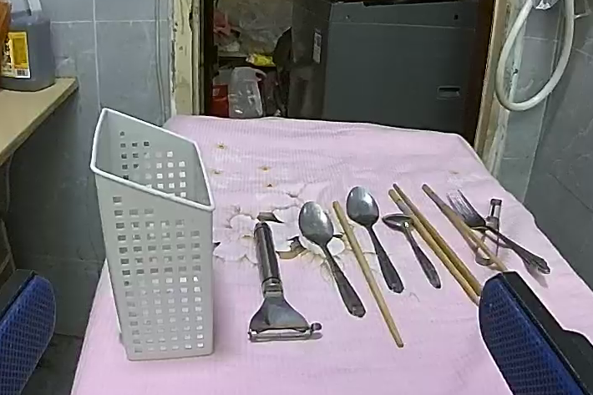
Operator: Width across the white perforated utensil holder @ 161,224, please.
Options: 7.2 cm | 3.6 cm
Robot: 7.2 cm
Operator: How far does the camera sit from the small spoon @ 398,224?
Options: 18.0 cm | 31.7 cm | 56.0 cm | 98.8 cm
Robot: 56.0 cm
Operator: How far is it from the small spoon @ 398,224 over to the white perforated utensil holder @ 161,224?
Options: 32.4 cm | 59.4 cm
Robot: 32.4 cm
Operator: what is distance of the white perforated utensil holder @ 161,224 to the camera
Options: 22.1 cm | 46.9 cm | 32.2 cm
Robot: 32.2 cm
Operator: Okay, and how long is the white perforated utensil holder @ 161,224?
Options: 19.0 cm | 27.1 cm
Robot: 19.0 cm
